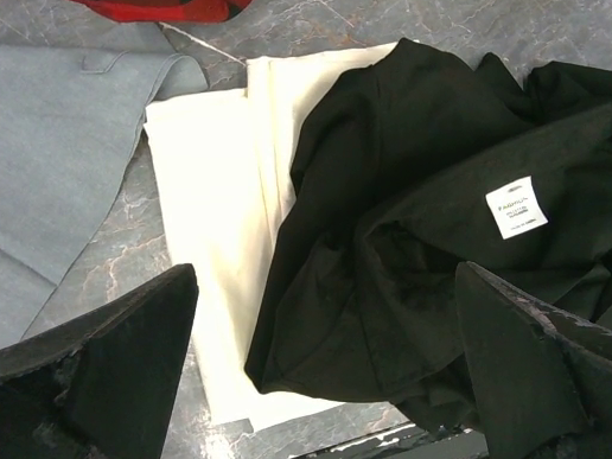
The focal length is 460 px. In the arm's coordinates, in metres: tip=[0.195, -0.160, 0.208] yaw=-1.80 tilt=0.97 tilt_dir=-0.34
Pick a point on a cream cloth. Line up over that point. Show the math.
Cream cloth: pixel (217, 225)
Going straight down, the gripper lands at: (288, 264)
Gap right in the picture ≈ -0.047 m
Gap up in the picture ≈ 0.026 m
Picture right, in the arm's axes = (cos(yaw), sin(yaw)) = (cos(-1.80), sin(-1.80)) = (-0.227, -0.974)
Picture up, in the arm's axes = (-sin(yaw), cos(yaw)) = (0.974, -0.227)
Move = gap right * picture right + gap up * picture up = -0.047 * (-0.227, -0.974) + 0.026 * (0.974, -0.227) = (0.036, 0.040) m
Target = tip + move = (0.195, -0.160) + (0.036, 0.040) = (0.231, -0.120) m
Length of the move = sqrt(0.036^2 + 0.040^2) = 0.054 m
Already lined up (within 0.02 m)? 0.054 >= 0.02, so no
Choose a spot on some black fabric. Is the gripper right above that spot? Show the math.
Black fabric: pixel (442, 191)
Going straight down, the gripper lands at: (288, 264)
Gap right in the picture ≈ 0.084 m
Gap up in the picture ≈ 0.041 m
Picture right, in the arm's axes = (cos(yaw), sin(yaw)) = (cos(-1.80), sin(-1.80)) = (-0.227, -0.974)
Picture up, in the arm's axes = (-sin(yaw), cos(yaw)) = (0.974, -0.227)
Move = gap right * picture right + gap up * picture up = 0.084 * (-0.227, -0.974) + 0.041 * (0.974, -0.227) = (0.021, -0.091) m
Target = tip + move = (0.195, -0.160) + (0.021, -0.091) = (0.216, -0.251) m
Length of the move = sqrt(0.021^2 + (-0.091)^2) = 0.093 m
Lined up (within 0.02 m)? 0.093 >= 0.02, so no
